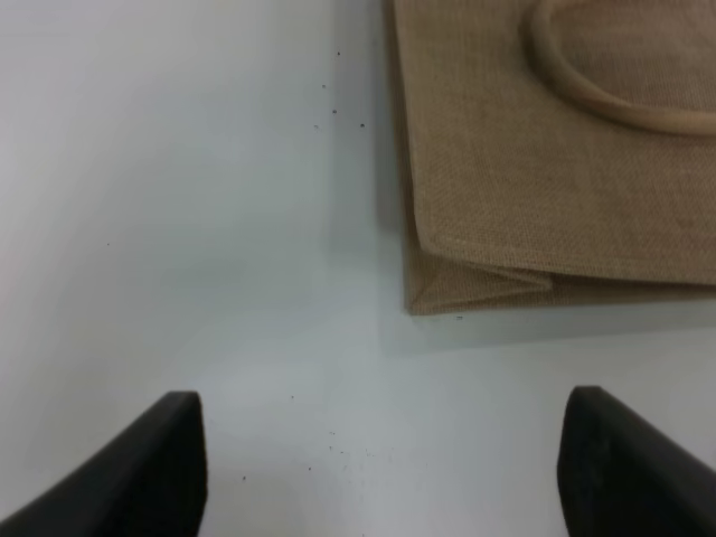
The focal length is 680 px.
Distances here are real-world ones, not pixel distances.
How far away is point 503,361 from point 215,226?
6.83 inches

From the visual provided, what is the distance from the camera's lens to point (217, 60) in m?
0.44

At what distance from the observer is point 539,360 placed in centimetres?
34.4

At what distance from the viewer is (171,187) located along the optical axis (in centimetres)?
39.4

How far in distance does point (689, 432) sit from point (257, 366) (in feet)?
0.69

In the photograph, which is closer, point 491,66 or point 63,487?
point 63,487

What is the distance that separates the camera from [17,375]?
0.33 m

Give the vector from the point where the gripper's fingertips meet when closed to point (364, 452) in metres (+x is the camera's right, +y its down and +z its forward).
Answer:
(-0.004, 0.054, 0.193)

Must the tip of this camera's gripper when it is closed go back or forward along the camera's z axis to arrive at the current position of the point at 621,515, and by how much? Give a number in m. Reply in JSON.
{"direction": "back", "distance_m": 0.024}

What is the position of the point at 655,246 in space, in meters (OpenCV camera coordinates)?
(0.145, -0.013, 0.341)

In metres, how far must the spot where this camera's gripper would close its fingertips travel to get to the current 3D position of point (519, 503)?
0.21

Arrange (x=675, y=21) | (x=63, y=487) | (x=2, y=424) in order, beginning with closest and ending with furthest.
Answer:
1. (x=63, y=487)
2. (x=2, y=424)
3. (x=675, y=21)

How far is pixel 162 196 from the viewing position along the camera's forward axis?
0.39 metres

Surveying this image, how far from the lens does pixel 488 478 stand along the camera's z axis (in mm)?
312

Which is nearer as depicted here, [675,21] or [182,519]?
[182,519]

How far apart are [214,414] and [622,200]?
235 mm

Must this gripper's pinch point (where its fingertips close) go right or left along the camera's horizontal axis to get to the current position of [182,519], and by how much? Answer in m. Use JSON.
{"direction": "left", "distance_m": 0.033}

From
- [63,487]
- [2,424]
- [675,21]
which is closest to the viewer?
[63,487]

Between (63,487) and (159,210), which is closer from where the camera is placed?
(63,487)

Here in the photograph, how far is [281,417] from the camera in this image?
0.33 metres

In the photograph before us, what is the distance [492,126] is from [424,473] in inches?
7.41

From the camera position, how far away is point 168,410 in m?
0.11

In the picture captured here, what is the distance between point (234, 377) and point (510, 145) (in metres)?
0.19

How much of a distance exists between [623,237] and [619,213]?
18 millimetres

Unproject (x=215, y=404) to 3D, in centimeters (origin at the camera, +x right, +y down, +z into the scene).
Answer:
(-7.2, 6.3, 32.7)

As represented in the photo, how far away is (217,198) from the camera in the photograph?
390 mm

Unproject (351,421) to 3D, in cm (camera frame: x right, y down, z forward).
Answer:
(-0.6, 7.1, 32.4)
